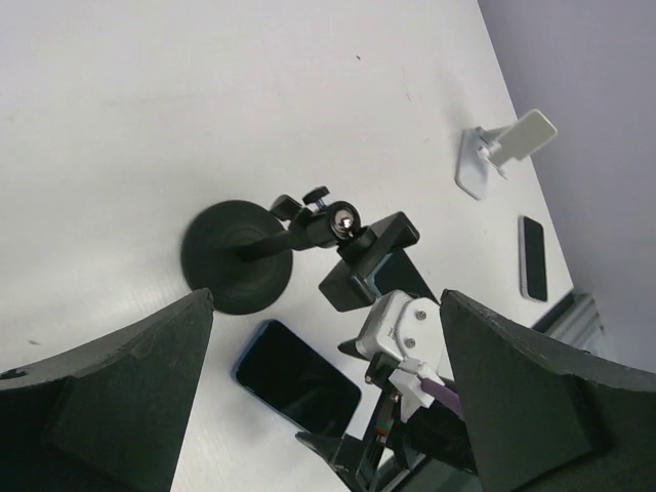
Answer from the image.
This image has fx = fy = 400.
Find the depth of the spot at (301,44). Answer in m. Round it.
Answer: 0.48 m
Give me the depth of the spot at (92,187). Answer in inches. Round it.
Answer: 13 in
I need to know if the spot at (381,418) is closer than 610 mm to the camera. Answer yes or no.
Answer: yes
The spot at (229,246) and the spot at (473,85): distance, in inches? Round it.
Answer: 21 in
